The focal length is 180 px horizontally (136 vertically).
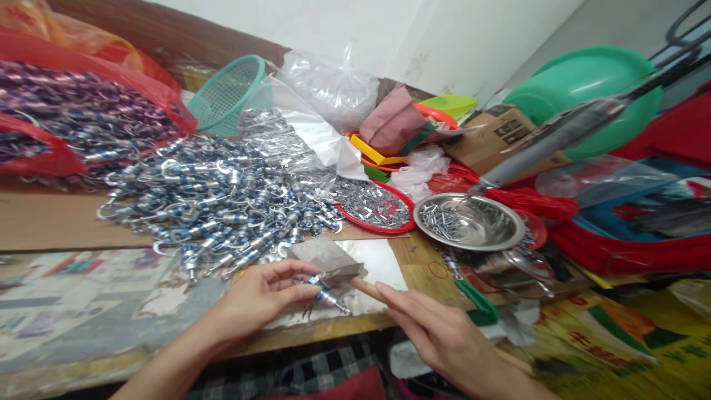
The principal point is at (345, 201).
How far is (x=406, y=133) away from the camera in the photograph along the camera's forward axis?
423 millimetres

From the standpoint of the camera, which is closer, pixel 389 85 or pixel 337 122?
pixel 337 122

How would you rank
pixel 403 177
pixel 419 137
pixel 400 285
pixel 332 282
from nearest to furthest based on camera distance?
pixel 332 282 < pixel 400 285 < pixel 419 137 < pixel 403 177

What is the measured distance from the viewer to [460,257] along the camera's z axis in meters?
0.40

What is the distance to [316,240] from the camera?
275 mm

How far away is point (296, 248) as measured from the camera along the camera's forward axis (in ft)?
0.84

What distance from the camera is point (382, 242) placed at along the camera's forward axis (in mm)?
377

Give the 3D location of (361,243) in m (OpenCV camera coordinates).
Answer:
(0.032, 0.114, 0.358)

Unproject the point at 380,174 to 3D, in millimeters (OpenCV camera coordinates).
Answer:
(107, -113, 552)

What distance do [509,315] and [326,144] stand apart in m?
0.88

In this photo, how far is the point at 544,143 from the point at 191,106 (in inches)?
31.61

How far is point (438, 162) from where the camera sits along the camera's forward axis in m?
0.49

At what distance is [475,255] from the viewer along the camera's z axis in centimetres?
40.0

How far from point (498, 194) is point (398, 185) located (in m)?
0.27

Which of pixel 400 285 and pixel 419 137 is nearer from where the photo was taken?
pixel 400 285

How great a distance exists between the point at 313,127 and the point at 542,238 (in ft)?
2.25

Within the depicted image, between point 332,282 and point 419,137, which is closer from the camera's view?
point 332,282

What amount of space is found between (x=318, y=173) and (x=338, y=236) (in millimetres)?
188

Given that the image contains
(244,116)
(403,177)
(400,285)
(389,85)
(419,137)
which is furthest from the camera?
(389,85)

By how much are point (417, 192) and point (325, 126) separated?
0.34 m

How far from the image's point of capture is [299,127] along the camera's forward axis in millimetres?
403

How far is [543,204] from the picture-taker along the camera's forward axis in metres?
0.45

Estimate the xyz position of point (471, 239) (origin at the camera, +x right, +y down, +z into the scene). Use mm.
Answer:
(307, 122, 431)
